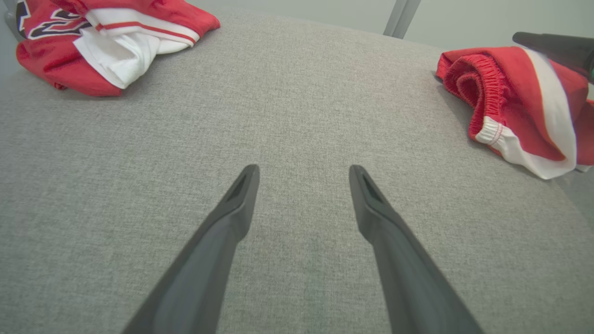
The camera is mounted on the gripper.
Is the surface at [254, 284] less than 10 in away from where the picture was taken?
Yes.
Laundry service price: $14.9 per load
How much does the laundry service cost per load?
The laundry service costs $14.9 per load.
How far off is the garment located at [510, 101] from whoever took this picture? No need to be exact.
8 in.
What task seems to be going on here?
A robot seems to be handling clothes, perhaps to fold or sort them.
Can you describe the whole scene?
Two dark gripper fingers reach over a grey, fabric-like surface that is mostly empty. Red and white cloth items lie crumpled at the upper left and upper right, and the left one has black markings too. Another dark gripper-like part reaches in by the cloth on the right.
I want the one farther from the camera, the surface at [306, 261] or the surface at [507, 68].
The surface at [507, 68].
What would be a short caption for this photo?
Gripper over a grey surface with red and white clothing
